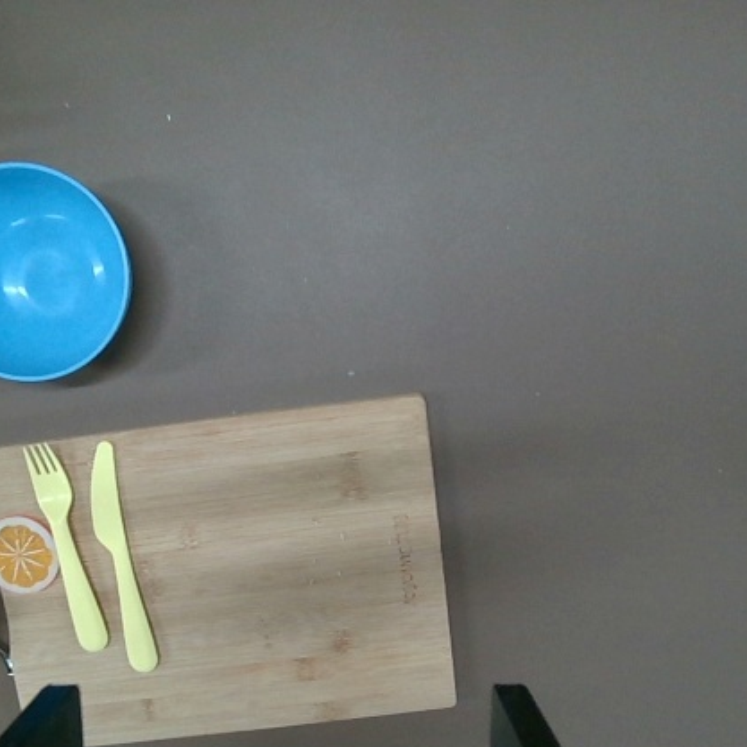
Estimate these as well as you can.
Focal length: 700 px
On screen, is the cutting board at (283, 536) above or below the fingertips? above
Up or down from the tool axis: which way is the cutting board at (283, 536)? down
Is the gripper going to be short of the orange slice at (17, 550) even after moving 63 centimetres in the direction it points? no
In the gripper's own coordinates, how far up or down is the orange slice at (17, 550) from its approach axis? 4.9 centimetres down
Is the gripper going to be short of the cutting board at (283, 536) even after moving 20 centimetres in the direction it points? yes
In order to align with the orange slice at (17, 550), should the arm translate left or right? left
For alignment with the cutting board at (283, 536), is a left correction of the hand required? yes
